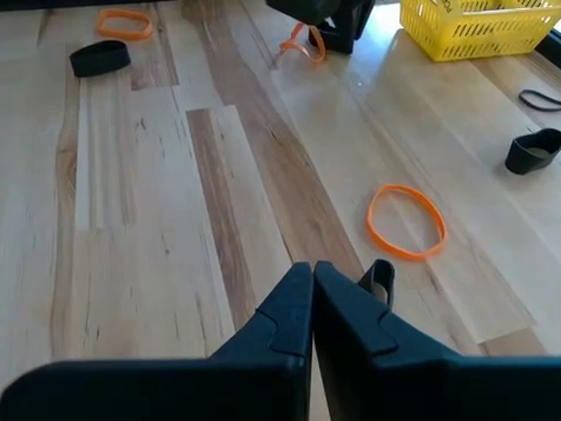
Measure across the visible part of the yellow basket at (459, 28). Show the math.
Real size ~ 14.5 cm
Edge pixels: (407, 30), (548, 30)
Size in the image = 548 - 407 = 141 px
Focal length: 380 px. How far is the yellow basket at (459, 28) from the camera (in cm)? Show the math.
Distance = focal length * real size / size in the image = 380 * 14.5 / 141 = 39.1 cm
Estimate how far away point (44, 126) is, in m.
0.311
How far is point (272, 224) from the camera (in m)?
0.263
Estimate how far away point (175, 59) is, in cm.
38.4
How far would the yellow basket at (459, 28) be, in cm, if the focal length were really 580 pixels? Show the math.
Distance = focal length * real size / size in the image = 580 * 14.5 / 141 = 59.6 cm
